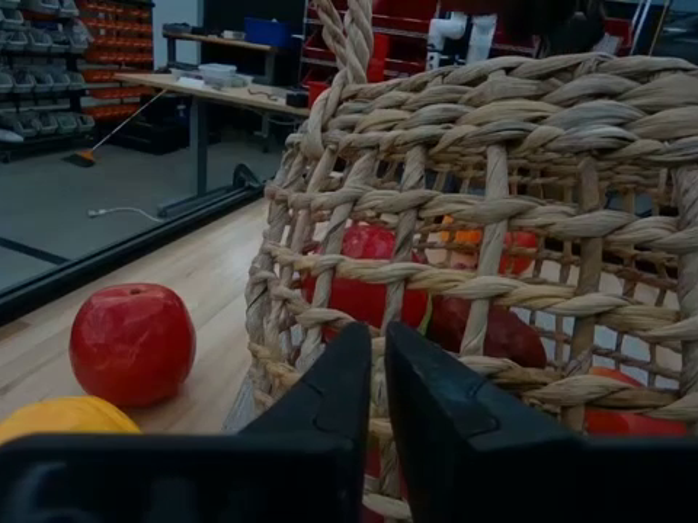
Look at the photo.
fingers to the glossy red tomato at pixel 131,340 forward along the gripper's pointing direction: 7in
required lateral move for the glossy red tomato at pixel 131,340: left
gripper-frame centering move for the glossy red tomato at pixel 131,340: 6in left; 4in down
